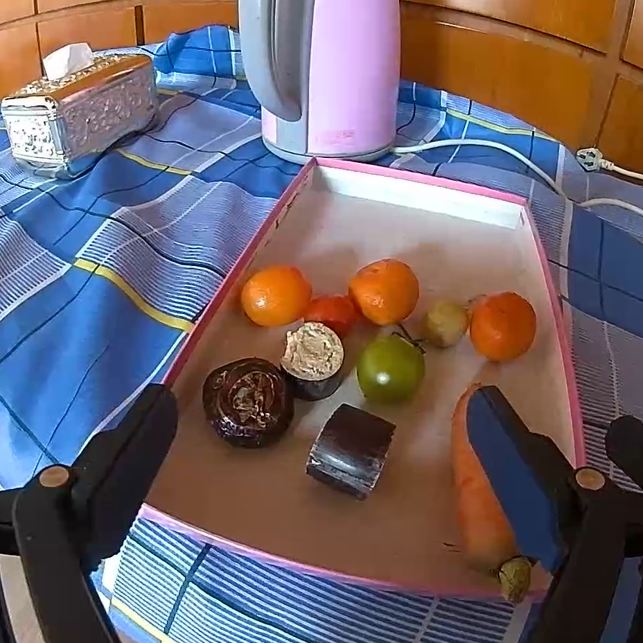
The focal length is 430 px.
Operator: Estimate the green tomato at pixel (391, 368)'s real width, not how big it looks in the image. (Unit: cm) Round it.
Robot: 3 cm
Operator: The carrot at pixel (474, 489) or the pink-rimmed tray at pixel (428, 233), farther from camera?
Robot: The pink-rimmed tray
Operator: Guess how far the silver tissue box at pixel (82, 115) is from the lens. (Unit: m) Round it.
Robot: 0.38 m
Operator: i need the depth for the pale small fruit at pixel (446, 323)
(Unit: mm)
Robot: 227 mm
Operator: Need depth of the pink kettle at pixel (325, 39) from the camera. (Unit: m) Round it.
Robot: 0.33 m
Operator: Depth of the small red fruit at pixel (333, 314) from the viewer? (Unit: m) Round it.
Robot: 0.22 m
